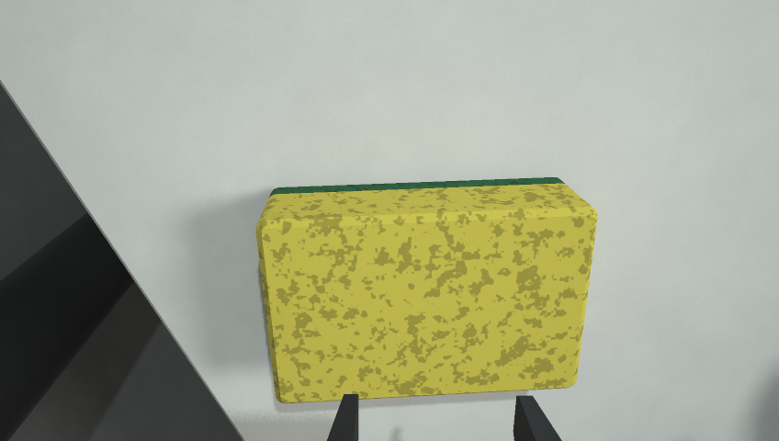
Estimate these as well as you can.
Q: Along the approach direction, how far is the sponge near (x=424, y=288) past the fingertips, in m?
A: 0.060 metres
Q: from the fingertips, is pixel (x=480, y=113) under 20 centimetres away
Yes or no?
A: yes
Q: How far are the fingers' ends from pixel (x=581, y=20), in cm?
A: 13.0 centimetres
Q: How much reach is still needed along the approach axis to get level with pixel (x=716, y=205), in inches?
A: 3.9 inches
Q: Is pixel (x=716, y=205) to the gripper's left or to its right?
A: right
